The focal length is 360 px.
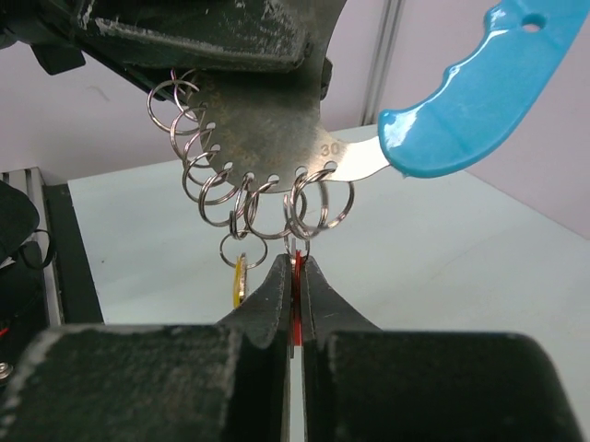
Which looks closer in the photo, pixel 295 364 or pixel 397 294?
pixel 295 364

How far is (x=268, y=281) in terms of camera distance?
113 mm

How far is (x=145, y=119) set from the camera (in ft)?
2.08

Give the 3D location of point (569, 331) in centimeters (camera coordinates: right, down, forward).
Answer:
(32.2, 13.0, 42.5)

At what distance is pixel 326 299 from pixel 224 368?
66mm

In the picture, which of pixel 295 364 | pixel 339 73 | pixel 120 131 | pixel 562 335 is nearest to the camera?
pixel 295 364

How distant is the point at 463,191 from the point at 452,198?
42 mm

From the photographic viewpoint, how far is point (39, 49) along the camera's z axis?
0.21 metres

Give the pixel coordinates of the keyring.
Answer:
(251,218)

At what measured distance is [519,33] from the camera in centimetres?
10.8

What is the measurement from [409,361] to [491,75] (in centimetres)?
10.6

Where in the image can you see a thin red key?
[295,313]

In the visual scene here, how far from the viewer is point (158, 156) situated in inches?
26.92

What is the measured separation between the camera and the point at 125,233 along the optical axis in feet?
1.61

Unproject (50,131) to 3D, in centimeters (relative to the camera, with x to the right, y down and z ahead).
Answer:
(-39.5, -14.6, 56.6)

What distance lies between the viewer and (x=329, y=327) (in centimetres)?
7.7

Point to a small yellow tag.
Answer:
[239,276]

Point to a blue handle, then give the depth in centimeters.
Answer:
(470, 101), 10.8 centimeters

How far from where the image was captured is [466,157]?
0.11 metres

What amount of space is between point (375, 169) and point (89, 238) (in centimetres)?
47.5

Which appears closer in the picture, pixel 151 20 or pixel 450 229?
pixel 151 20
